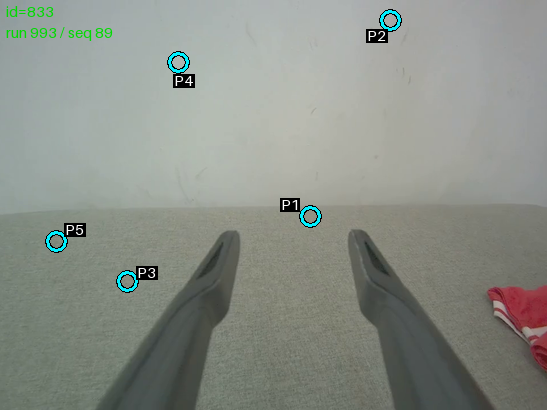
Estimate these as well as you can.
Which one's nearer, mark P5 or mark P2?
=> mark P5
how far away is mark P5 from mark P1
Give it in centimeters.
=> 29.9 centimetres
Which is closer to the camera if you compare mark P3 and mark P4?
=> mark P3
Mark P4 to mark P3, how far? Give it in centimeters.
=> 32.9 centimetres
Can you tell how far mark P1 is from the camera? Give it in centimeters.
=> 39.3 centimetres
